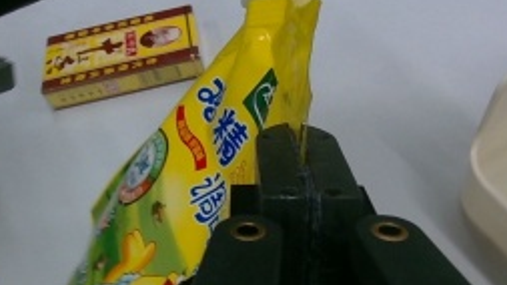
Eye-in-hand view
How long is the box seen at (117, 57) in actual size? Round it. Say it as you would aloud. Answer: Five inches
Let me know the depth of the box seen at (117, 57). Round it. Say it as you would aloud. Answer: Thirteen inches
